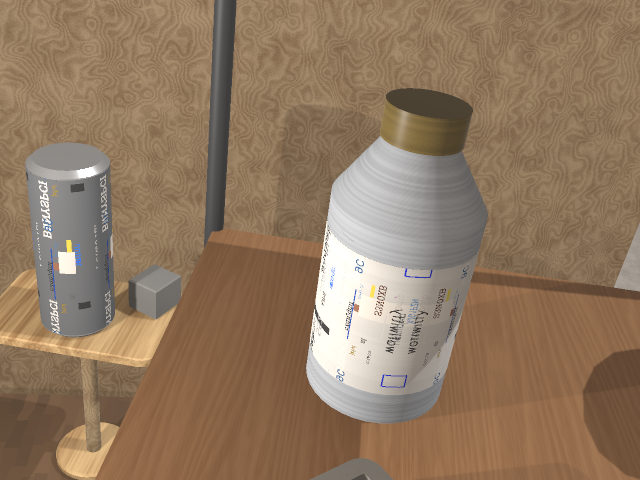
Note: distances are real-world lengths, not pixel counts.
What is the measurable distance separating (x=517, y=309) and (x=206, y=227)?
0.563ft

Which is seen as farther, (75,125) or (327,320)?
(75,125)

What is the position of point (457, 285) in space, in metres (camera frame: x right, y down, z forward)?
(0.049, 0.016, 0.250)

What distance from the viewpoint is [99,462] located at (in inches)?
23.57

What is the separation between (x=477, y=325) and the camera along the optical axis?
1.113ft

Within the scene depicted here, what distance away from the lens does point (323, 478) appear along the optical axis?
22.9cm

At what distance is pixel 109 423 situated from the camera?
0.639 m

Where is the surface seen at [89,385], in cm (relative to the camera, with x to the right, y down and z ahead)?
(-18.8, 11.9, 56.9)

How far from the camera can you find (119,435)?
9.96 inches

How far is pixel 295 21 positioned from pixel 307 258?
20.74 inches

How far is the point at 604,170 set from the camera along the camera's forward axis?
0.963m

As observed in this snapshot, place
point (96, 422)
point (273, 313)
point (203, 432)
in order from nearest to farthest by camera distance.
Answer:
point (203, 432)
point (273, 313)
point (96, 422)

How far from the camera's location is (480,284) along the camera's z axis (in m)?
0.372

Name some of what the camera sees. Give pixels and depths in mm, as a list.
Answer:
- block (154, 291): 525 mm
- can (72, 237): 463 mm

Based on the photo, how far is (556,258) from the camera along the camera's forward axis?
1.033 metres

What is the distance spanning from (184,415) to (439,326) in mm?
102

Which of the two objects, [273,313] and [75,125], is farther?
[75,125]

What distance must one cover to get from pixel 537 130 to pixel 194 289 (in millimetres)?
703
